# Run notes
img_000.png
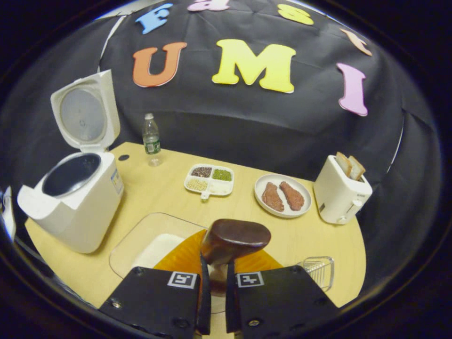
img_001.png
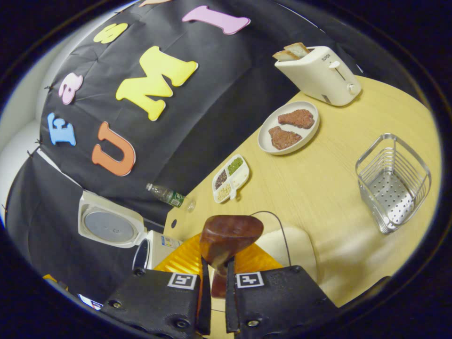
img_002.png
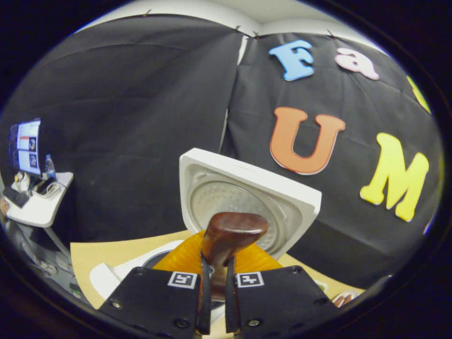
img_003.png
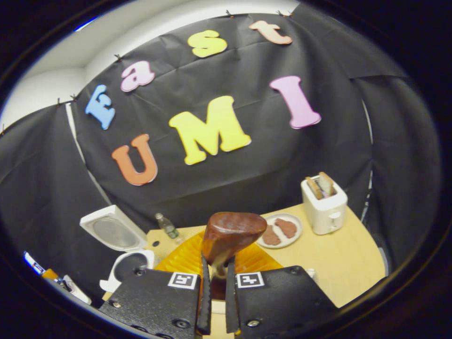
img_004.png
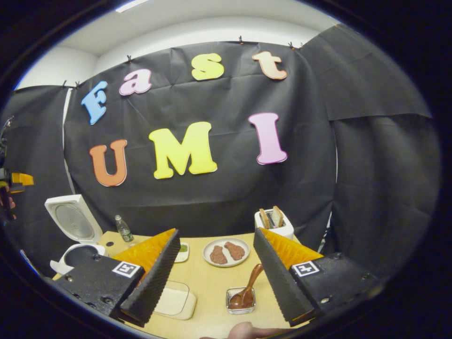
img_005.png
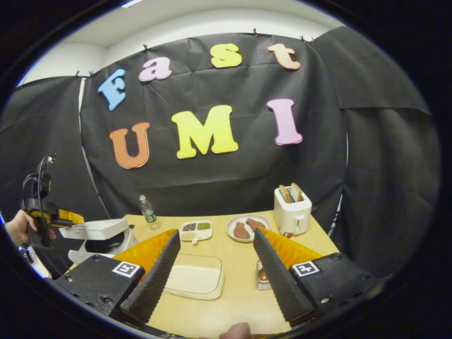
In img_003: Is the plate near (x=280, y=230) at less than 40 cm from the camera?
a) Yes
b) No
b) No
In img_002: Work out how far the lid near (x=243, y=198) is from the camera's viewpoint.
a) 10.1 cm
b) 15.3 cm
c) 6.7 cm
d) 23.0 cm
d) 23.0 cm
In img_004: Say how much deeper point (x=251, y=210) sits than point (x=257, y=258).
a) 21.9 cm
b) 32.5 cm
b) 32.5 cm
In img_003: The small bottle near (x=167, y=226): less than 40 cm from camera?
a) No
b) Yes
a) No
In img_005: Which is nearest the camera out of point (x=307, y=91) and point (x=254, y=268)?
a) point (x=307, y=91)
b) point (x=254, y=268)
b) point (x=254, y=268)
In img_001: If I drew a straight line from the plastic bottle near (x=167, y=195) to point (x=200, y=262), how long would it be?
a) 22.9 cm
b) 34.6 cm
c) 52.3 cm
c) 52.3 cm
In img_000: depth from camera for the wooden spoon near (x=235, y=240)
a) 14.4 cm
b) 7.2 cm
b) 7.2 cm
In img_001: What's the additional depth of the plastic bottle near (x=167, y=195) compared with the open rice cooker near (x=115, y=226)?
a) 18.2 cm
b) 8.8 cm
a) 18.2 cm
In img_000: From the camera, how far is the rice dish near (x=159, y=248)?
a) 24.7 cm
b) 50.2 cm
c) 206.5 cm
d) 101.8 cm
a) 24.7 cm
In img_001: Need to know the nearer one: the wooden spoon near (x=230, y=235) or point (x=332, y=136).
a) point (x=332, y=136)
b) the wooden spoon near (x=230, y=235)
b) the wooden spoon near (x=230, y=235)
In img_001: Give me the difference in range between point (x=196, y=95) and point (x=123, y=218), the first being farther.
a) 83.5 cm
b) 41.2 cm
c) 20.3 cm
c) 20.3 cm
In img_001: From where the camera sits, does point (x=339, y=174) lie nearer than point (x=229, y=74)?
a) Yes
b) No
a) Yes
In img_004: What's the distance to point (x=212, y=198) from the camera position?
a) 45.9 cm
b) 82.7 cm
b) 82.7 cm
